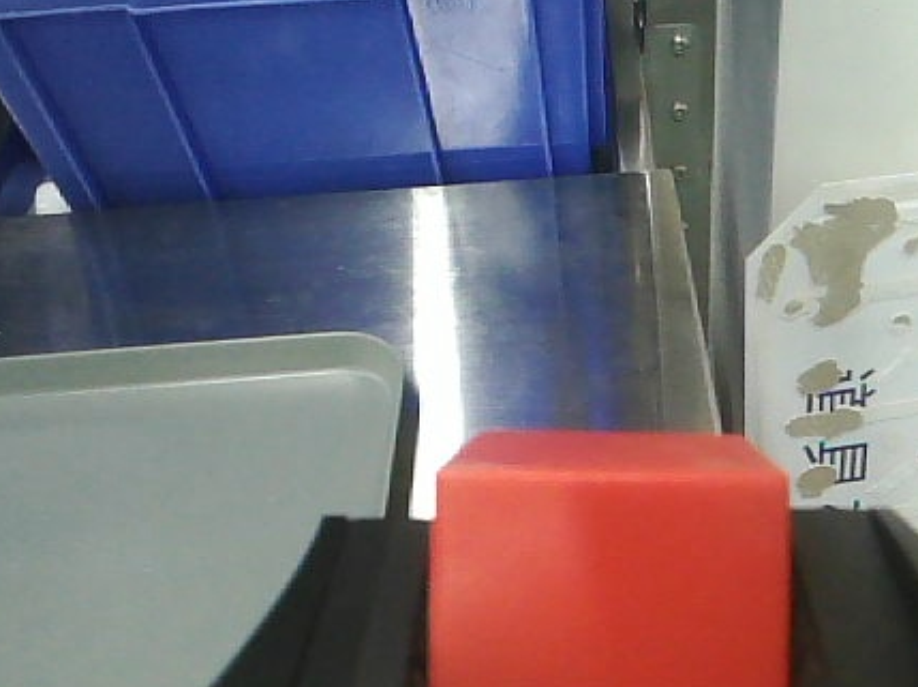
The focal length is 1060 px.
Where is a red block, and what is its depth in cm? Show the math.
Location: (610, 630)
Opposite edges: (428, 631), (789, 635)
Size in pixels = √((789 - 428)² + (635 - 631)²) = 361 px
Actual size ≈ 3.3 cm
Distance from the camera = focal length × actual size / size in pixels = 1060 × 3.3 / 361 = 9.7 cm
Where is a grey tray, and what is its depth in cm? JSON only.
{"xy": [138, 529], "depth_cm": 42.7}
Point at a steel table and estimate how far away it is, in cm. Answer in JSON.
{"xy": [523, 279], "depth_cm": 53.9}
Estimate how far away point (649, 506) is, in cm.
9.3
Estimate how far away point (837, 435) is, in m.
1.042
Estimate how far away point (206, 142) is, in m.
0.589
